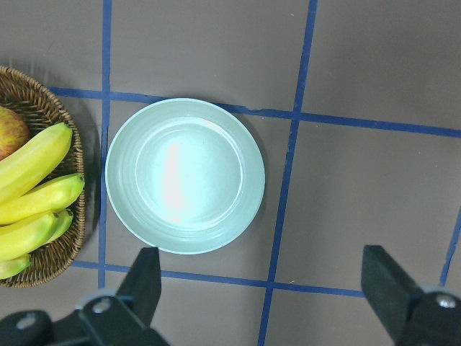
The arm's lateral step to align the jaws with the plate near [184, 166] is 0.08 meters to the left.
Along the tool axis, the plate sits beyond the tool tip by 0.27 meters.
